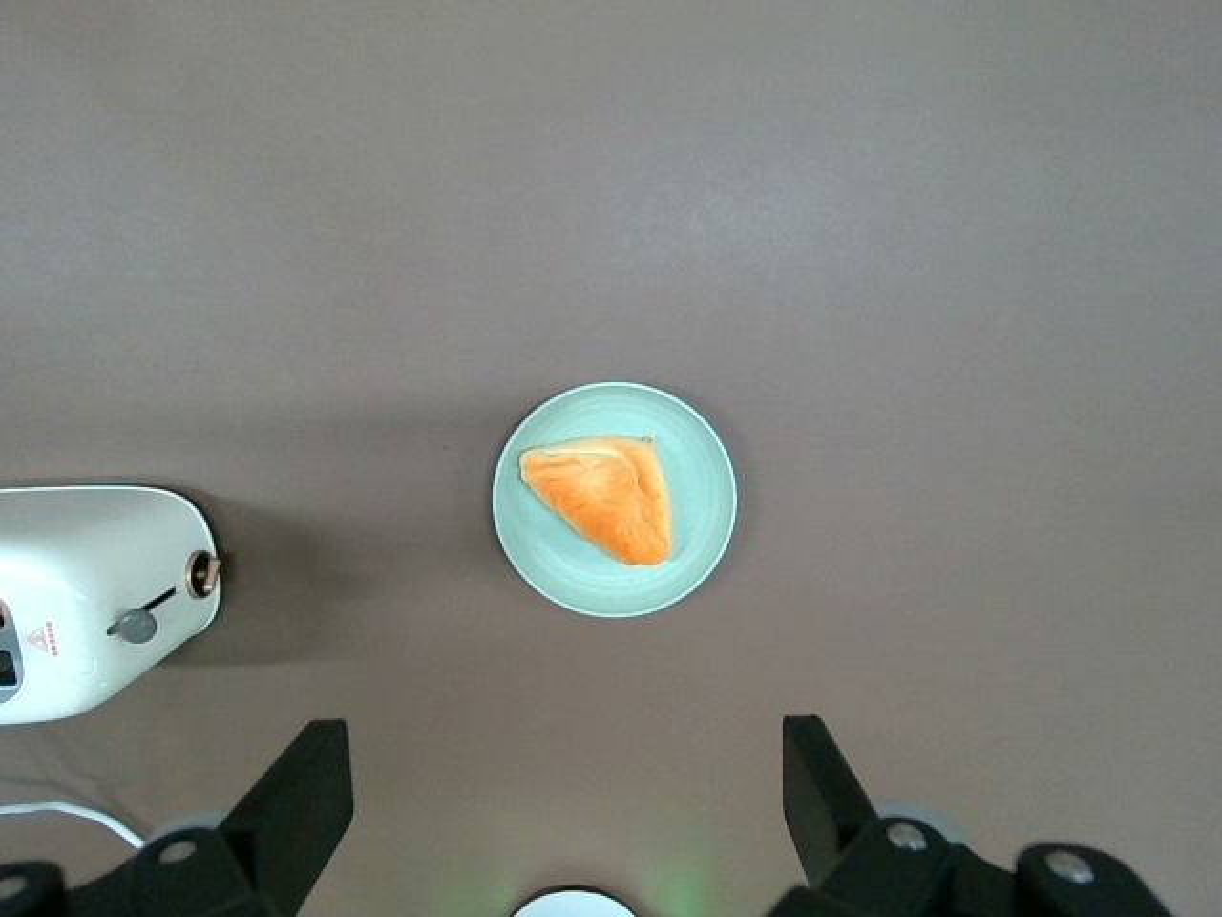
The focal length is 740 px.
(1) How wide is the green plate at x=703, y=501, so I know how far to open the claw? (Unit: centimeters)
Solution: Around 20.0cm across.
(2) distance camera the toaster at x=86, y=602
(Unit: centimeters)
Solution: The depth is 47.9cm.
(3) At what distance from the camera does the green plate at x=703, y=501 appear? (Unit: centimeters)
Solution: Around 61.5cm.
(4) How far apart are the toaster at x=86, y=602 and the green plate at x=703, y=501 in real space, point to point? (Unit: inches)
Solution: I'd say 17.5in.
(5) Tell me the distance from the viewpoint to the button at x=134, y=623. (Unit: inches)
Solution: Estimated at 19.3in.
